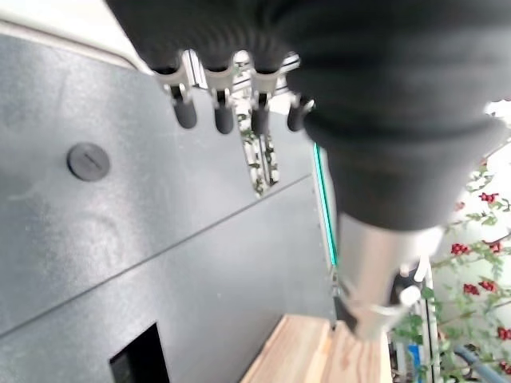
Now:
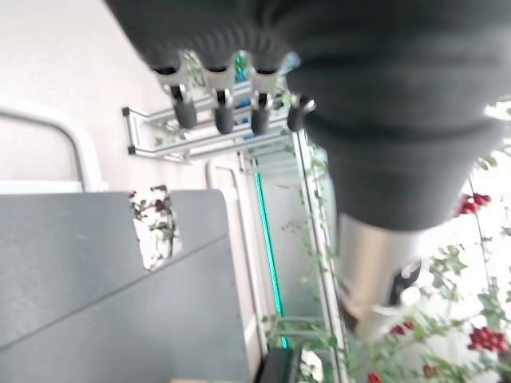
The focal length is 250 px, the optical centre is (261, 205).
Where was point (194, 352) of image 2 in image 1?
[296, 289]
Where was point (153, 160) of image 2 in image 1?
hidden
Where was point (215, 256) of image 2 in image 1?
[304, 195]
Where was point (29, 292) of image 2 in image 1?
[171, 201]
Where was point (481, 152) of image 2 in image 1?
on the gripper
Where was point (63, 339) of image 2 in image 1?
[203, 258]
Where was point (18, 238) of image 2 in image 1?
[154, 136]
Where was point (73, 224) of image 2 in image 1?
[197, 131]
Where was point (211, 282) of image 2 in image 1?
[304, 221]
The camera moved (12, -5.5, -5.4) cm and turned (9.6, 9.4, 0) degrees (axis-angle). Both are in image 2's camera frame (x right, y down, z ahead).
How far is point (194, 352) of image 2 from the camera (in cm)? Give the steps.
In image 1: (296, 289)
Lens distortion: small
Without the rotation = (296, 289) rotated by (-9.6, -9.4, 0) degrees = (256, 338)
Shift in x = 256 - 194 = 62 px
Pixels from centre = 256 - 261 = -5 px
Depth = (focal length · move right - pixels from centre · move ahead) / shift = (250 · 12 - (-5) · (-5.4)) / 62 = (3000 - 27) / 62 = 2973 / 62 = 48.0 cm
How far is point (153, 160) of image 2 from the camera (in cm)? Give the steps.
In image 1: hidden, so can't triangulate
Estimated depth ≈ 116.0 cm
